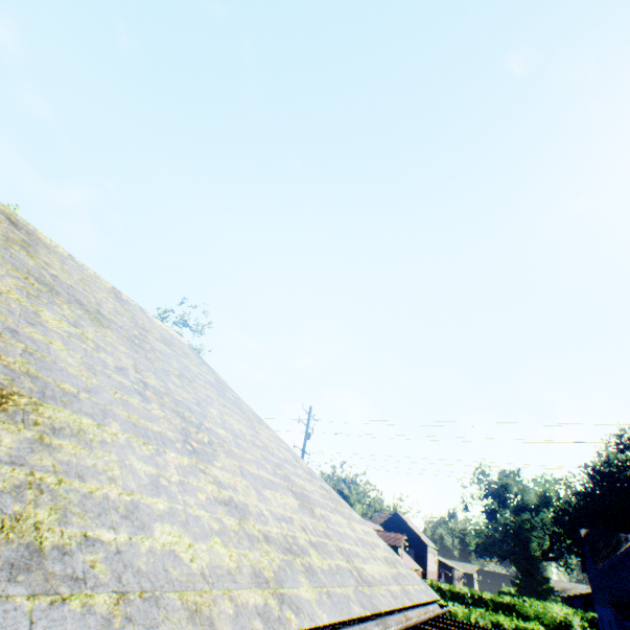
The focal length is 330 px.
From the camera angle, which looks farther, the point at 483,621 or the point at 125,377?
the point at 483,621

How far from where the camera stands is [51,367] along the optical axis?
282 centimetres

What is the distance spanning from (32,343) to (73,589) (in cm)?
221

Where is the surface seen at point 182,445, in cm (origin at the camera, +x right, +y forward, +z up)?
(-145, 359, -143)

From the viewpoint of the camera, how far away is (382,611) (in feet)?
14.2

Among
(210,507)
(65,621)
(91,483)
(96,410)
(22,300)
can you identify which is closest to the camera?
(65,621)

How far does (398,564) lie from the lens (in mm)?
7239

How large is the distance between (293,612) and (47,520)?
2105mm

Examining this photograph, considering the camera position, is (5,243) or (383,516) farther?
(383,516)

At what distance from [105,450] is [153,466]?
0.48 metres

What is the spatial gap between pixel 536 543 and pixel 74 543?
10028 centimetres

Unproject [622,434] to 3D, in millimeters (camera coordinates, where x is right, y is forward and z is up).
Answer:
(51415, 56921, -20154)

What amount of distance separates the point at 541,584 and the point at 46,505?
102 m

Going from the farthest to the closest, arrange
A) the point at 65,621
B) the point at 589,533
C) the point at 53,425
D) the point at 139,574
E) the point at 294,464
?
1. the point at 589,533
2. the point at 294,464
3. the point at 53,425
4. the point at 139,574
5. the point at 65,621

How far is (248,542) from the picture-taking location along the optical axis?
3.03 m

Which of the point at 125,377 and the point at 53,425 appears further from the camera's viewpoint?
the point at 125,377

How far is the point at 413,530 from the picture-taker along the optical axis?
5814 cm

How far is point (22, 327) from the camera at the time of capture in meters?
2.96

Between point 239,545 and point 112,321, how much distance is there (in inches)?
155

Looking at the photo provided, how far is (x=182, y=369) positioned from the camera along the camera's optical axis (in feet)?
20.3

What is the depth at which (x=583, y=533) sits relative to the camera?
42173mm

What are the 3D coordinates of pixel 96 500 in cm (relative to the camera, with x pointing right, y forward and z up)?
(-135, 202, -116)

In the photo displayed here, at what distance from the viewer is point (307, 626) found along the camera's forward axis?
271 centimetres
